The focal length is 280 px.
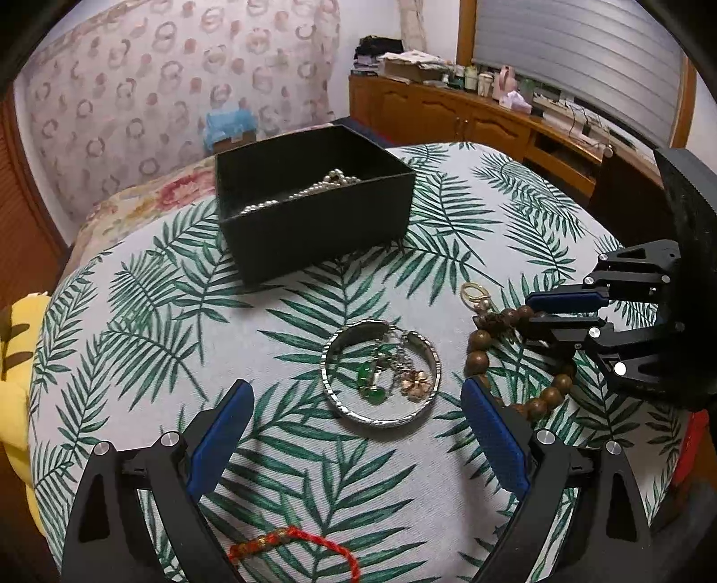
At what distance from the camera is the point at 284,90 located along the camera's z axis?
1.48m

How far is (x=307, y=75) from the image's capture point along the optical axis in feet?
4.78

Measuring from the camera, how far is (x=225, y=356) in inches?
5.75

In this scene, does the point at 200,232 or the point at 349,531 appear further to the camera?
the point at 200,232

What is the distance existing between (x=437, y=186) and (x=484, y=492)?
26.8cm

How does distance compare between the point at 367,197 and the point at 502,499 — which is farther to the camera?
the point at 367,197

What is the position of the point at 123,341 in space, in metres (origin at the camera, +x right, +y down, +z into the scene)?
(-0.173, 0.026, 0.147)

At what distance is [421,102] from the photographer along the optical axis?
128.6 cm

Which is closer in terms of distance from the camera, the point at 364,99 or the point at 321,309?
the point at 321,309

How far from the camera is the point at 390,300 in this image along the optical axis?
0.564ft

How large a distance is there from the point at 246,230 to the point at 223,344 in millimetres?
68

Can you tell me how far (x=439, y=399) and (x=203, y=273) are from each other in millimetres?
184

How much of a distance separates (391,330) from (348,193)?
8.4cm

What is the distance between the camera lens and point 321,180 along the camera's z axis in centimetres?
25.8

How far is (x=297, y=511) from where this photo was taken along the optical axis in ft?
0.32

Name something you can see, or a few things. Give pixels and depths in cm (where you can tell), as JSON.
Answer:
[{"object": "silver bangle", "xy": [381, 375]}, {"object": "wooden bead bracelet", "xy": [484, 341]}, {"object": "flower-shaped charm", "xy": [415, 381], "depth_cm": 13.8}, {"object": "open black box", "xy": [314, 202], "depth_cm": 14.9}, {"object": "red braided cord", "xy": [320, 541]}, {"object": "palm-leaf tablecloth", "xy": [135, 314], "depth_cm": 16.1}]

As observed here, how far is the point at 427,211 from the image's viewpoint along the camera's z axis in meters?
0.23

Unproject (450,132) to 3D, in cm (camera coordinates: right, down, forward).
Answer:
(51.0, -95.4, 125.1)
